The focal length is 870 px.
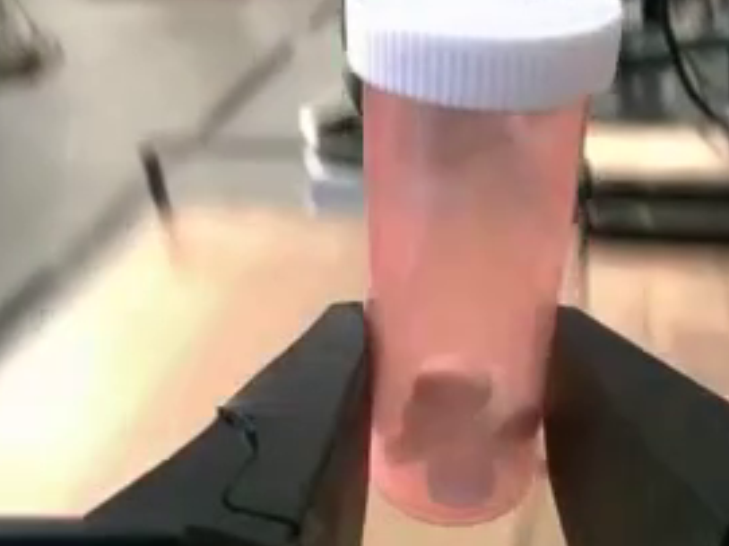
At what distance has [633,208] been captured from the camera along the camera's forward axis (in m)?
0.617

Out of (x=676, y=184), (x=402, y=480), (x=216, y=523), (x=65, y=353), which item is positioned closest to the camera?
(x=216, y=523)

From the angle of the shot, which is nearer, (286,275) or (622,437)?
(622,437)

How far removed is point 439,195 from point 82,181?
2.921 m

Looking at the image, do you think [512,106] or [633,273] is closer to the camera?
[512,106]

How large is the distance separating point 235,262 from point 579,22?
0.994 feet

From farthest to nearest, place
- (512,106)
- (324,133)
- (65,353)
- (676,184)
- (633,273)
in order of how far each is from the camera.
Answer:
1. (676,184)
2. (633,273)
3. (324,133)
4. (65,353)
5. (512,106)

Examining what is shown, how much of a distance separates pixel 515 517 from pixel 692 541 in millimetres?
373

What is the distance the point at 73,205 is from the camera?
2700mm

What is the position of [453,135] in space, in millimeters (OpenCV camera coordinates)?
(8, -13, 82)

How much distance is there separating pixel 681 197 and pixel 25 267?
213.9 centimetres

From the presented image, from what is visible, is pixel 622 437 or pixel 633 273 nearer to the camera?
pixel 622 437

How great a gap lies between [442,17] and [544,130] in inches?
0.57

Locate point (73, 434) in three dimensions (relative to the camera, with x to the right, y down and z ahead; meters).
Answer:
(-0.095, 0.052, 0.295)

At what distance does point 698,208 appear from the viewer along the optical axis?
0.604 meters

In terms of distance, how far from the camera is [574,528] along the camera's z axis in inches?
3.66

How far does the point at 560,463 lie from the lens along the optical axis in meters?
0.096

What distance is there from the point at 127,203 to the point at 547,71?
270.0 centimetres

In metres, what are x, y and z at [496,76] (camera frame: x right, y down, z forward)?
(0.012, -0.018, 0.077)

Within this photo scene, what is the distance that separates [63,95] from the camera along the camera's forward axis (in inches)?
138.94

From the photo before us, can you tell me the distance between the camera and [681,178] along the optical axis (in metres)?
0.640

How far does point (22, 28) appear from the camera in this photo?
4006 millimetres

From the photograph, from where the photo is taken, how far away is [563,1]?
0.277 ft
